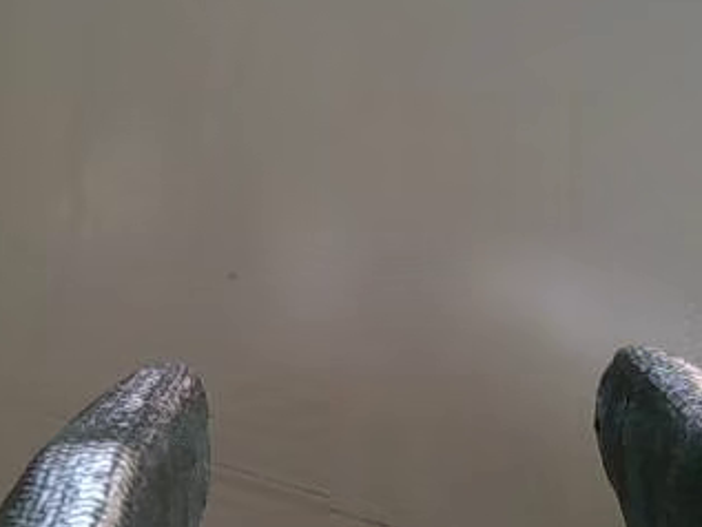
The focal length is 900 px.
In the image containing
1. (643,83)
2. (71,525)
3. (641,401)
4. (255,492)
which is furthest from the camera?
(255,492)

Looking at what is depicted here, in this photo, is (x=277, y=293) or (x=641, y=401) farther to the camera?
(x=277, y=293)

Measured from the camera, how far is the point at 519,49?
28.6 centimetres

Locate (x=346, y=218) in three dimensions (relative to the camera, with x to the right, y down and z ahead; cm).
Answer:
(-0.2, -1.5, 31.2)

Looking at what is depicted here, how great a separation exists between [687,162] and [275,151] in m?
0.13

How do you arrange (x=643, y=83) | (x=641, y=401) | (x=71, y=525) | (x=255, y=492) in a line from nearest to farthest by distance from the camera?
1. (x=71, y=525)
2. (x=641, y=401)
3. (x=643, y=83)
4. (x=255, y=492)

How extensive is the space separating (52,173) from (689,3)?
0.22 meters

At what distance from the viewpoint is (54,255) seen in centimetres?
33.0

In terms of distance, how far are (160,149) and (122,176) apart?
0.057 feet

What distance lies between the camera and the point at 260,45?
0.29 m

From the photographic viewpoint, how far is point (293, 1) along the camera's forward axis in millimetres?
288

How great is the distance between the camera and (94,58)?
0.991ft

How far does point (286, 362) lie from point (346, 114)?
0.10 m

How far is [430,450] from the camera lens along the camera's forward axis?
1.121 feet

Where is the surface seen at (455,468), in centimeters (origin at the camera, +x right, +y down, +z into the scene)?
(4.0, 7.9, 34.3)

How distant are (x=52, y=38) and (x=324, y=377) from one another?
15.1 centimetres

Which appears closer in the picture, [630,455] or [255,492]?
[630,455]

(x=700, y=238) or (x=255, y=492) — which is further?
(x=255, y=492)

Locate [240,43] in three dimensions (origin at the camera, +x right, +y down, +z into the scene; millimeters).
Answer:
(-36, -71, 295)

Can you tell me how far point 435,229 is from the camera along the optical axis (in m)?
0.31

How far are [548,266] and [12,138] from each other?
0.19 m

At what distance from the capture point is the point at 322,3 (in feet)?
0.94

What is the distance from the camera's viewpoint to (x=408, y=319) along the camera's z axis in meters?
0.32
